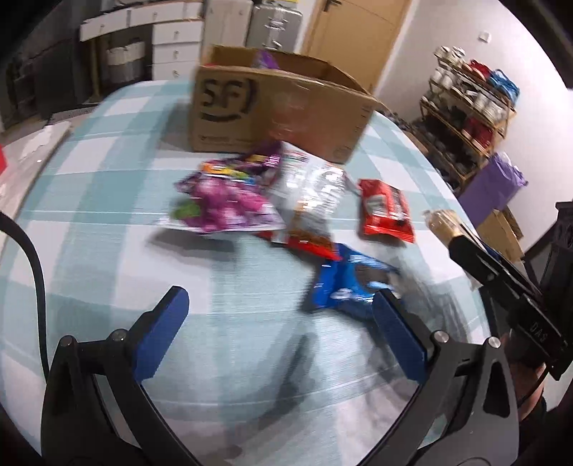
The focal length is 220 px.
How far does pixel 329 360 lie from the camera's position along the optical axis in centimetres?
14.2

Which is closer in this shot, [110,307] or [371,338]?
[110,307]

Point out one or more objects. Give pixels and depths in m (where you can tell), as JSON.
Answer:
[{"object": "blue packet", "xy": [343, 280], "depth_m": 0.161}, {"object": "shoe rack", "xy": [469, 107]}, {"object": "white bag", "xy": [307, 193], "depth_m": 0.174}, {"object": "purple bag", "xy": [494, 182]}, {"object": "open SF cardboard box", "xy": [271, 107], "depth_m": 0.214}, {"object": "red packet", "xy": [385, 210], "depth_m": 0.223}]

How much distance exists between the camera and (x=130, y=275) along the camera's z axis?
0.479ft

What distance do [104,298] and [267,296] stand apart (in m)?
0.135

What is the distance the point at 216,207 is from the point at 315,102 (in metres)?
0.161

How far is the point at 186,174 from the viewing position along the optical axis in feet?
0.737

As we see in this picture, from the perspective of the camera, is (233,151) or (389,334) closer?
(389,334)

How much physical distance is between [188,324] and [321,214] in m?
0.130

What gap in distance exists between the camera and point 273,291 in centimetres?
16.8

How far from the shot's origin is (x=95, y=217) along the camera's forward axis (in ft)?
0.544

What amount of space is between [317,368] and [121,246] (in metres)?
0.189

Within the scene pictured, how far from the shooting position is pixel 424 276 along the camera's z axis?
8.35 inches

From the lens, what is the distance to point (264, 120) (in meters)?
0.227

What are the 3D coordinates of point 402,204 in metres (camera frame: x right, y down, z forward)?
(0.146, -0.025, 0.233)

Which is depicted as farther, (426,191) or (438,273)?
(426,191)

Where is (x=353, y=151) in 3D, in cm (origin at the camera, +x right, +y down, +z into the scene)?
(10.2, -10.3, 28.1)

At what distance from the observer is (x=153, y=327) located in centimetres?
7.1
